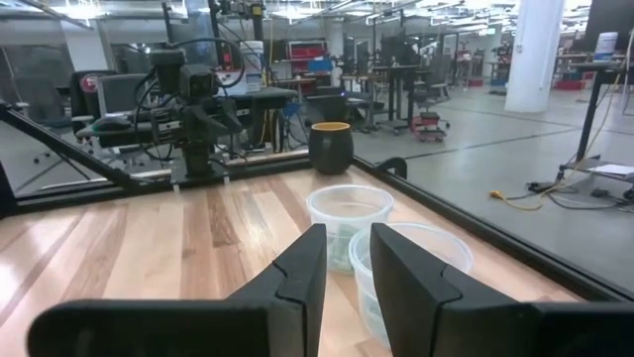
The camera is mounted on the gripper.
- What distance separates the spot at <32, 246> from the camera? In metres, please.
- 0.5 m
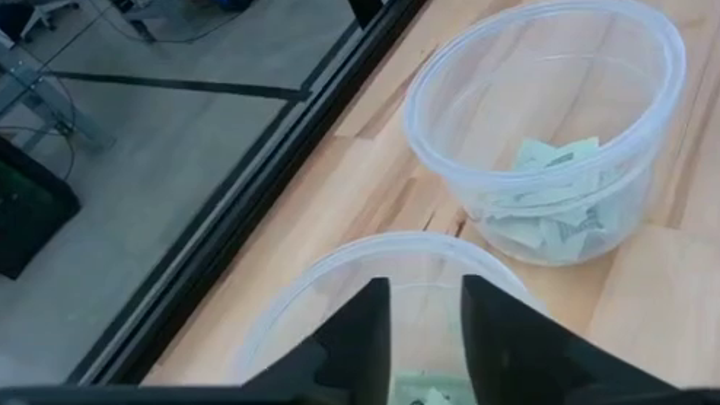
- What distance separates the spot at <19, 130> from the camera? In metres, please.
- 2.8 m
